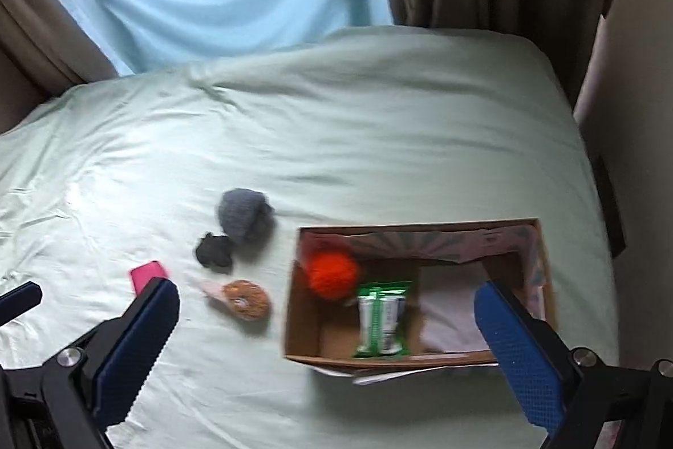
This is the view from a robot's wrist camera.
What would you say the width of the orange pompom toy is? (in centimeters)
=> Side to side, the width of the orange pompom toy is about 6.7 cm.
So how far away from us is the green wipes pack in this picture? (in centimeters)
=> From the lens, the green wipes pack is about 42.9 cm away.
